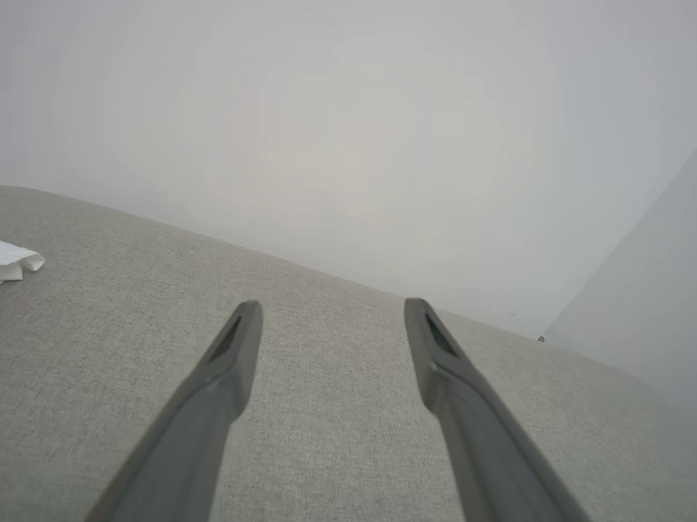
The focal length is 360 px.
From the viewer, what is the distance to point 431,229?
2.059ft

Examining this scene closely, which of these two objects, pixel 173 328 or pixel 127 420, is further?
pixel 173 328

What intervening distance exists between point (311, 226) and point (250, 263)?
8.39 inches

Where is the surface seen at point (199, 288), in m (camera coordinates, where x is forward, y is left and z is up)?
(0.326, 0.137, -0.026)

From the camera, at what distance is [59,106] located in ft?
1.51

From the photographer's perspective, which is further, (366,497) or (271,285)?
(271,285)

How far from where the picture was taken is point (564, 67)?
51.3cm

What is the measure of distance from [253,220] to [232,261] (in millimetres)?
203

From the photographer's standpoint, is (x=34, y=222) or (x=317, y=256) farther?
(x=317, y=256)

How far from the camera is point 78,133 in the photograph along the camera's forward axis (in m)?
0.48

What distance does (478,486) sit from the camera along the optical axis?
0.196 ft

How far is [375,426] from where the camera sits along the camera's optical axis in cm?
26.4

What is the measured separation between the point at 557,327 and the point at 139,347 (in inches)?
35.87

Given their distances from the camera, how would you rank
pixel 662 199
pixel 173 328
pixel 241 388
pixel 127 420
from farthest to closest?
pixel 662 199 → pixel 173 328 → pixel 127 420 → pixel 241 388

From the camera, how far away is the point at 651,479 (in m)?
0.34

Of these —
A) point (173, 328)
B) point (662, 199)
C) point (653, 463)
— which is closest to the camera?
point (173, 328)

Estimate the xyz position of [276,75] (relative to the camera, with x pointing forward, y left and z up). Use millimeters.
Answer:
(471, 97, 251)

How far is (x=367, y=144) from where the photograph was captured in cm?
53.6

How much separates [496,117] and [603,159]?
21.7cm

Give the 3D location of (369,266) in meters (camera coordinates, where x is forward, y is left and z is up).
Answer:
(0.653, -0.038, -0.010)

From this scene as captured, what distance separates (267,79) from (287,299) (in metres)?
0.31

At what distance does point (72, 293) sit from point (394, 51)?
46.5 cm

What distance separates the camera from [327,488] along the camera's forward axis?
21.5 centimetres
